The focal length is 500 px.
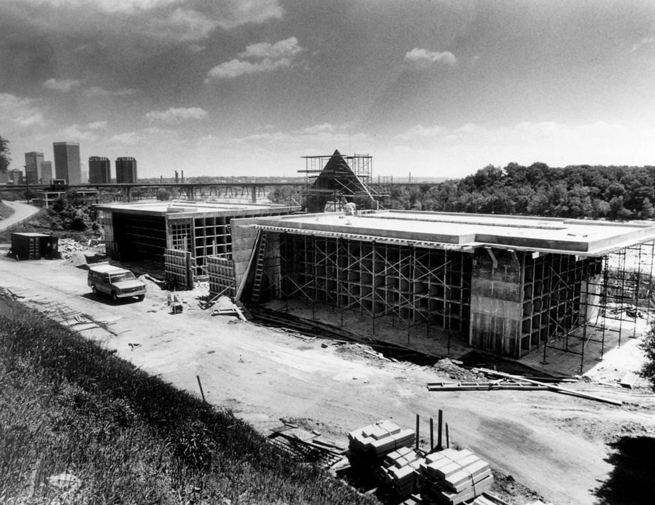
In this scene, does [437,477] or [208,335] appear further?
[208,335]

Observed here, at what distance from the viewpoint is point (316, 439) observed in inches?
631

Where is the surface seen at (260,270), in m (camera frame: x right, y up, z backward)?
(-4.67, -1.25, -34.84)

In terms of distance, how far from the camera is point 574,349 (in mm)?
25500

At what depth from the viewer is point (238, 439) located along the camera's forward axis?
44.7 feet

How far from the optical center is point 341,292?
32.5m

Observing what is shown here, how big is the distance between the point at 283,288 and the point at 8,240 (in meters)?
41.3

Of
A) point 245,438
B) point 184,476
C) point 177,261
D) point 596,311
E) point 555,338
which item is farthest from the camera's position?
point 177,261

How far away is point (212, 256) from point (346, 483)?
31.1 metres

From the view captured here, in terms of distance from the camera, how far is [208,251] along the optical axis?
43.0m

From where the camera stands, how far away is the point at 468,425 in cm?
1718

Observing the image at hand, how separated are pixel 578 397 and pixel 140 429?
1624 cm

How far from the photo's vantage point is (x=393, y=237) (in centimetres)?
2724

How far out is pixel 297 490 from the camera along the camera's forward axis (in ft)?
37.3

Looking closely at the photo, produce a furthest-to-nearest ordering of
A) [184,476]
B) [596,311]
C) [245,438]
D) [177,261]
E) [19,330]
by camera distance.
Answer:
[177,261]
[596,311]
[19,330]
[245,438]
[184,476]

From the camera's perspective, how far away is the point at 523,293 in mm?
23353

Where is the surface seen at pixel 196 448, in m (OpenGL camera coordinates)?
(-3.06, -4.56, -11.71)

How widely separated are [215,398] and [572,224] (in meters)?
26.1

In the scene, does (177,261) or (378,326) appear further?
(177,261)

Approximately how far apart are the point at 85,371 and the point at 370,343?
15033mm

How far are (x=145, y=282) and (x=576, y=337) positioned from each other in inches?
1234

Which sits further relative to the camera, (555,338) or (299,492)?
(555,338)

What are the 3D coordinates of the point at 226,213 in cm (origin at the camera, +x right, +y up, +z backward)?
(-872, 332, -4324)
